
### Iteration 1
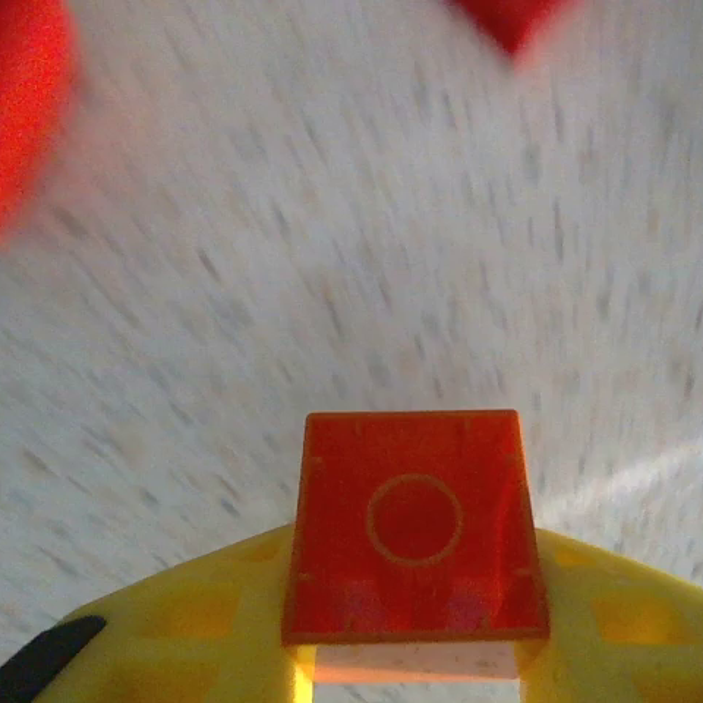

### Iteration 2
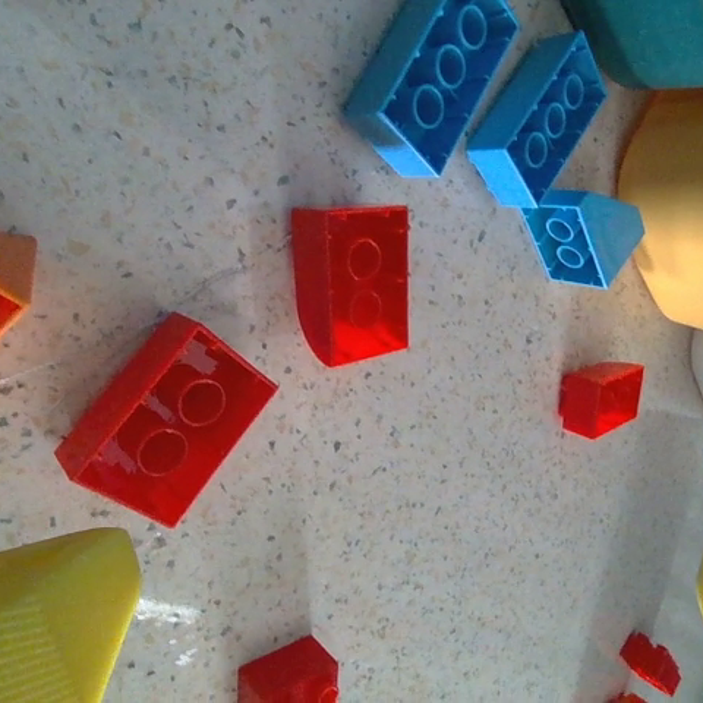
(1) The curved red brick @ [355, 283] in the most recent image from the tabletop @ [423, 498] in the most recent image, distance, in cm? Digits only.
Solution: 11.8
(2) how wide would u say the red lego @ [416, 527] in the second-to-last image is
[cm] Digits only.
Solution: 3.2
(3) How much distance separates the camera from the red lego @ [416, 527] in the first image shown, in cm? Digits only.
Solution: 7.8
